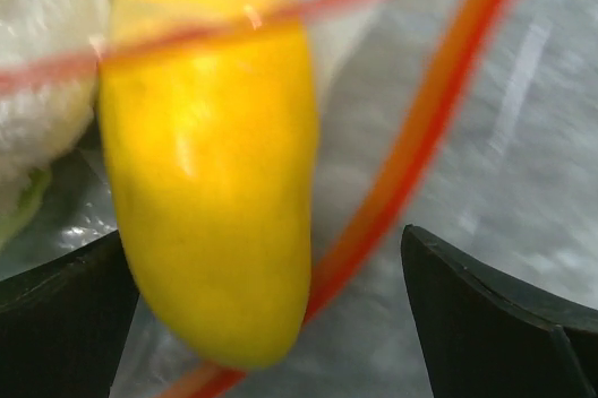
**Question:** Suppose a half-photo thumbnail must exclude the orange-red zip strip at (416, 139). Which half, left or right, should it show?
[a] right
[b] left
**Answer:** [b]

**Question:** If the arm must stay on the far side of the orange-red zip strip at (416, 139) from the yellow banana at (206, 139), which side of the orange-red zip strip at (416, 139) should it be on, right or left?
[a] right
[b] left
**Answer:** [a]

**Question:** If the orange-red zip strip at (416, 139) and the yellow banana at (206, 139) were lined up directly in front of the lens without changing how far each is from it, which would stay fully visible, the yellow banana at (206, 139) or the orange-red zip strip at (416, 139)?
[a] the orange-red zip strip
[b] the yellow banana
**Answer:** [b]

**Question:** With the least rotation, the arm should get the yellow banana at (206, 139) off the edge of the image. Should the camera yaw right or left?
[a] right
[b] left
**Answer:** [a]

